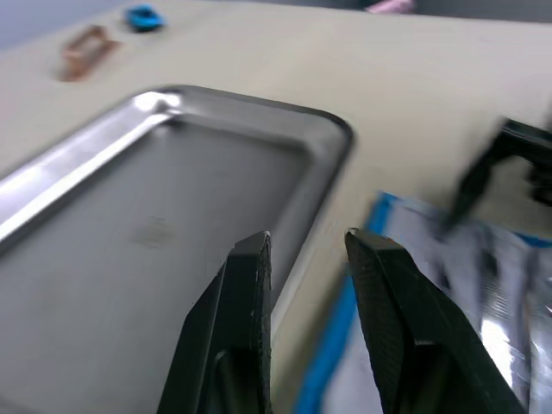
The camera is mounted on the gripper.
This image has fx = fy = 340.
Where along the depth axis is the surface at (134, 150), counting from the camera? 30.3 centimeters
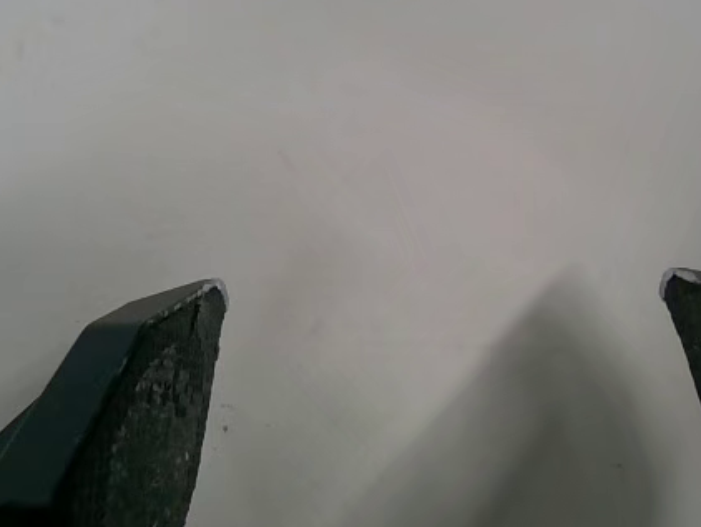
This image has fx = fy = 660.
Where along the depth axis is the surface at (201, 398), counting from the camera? 9.0 centimeters
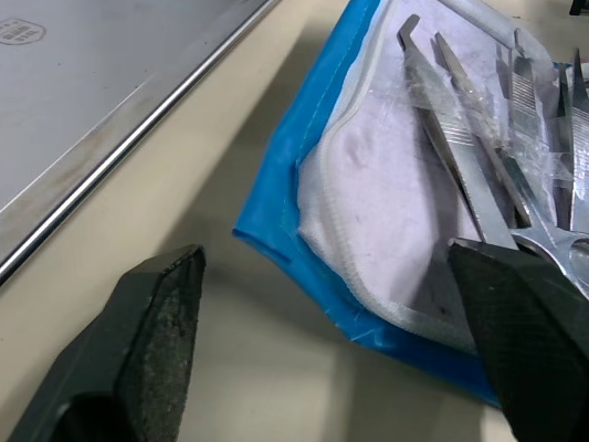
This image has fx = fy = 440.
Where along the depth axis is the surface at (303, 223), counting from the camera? 9.1 centimeters
